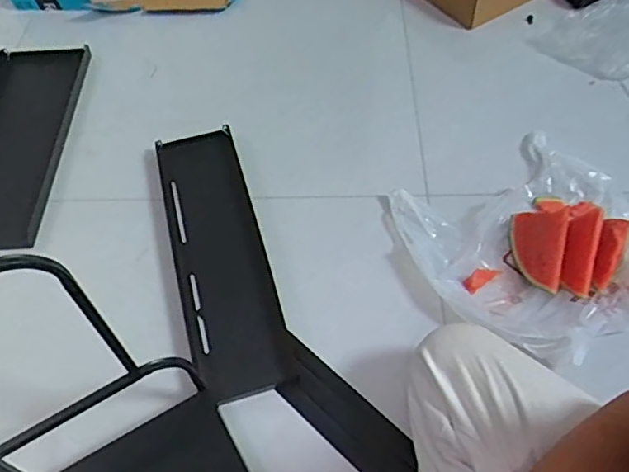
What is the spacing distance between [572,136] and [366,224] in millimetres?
519

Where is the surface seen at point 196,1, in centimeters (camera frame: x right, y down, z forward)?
(-27.6, -54.7, 132.3)

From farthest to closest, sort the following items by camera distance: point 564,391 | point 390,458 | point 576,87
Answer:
point 576,87 → point 390,458 → point 564,391

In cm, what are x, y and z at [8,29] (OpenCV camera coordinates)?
(-64.5, -43.6, 119.6)

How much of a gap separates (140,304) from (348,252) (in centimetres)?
30.9

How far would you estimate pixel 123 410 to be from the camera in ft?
2.392

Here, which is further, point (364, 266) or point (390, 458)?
point (364, 266)

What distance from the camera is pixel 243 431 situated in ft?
2.317

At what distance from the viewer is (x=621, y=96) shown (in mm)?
1076

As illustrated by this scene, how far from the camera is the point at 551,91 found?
109.7 cm

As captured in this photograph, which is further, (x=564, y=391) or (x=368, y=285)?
(x=368, y=285)

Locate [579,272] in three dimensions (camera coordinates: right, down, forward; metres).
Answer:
(0.363, 0.050, 0.776)

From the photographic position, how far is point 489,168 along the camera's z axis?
122.6cm

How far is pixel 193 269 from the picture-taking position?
0.847 meters

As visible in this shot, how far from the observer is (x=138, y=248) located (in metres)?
0.863

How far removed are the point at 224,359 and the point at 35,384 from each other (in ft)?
0.855

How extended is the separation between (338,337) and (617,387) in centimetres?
38.9

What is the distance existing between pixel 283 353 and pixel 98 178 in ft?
1.600

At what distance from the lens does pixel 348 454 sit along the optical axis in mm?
691

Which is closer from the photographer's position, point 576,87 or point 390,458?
point 390,458

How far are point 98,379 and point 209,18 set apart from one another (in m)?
0.831

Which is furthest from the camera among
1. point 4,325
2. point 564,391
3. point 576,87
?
point 576,87

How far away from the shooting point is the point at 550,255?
2.550 feet
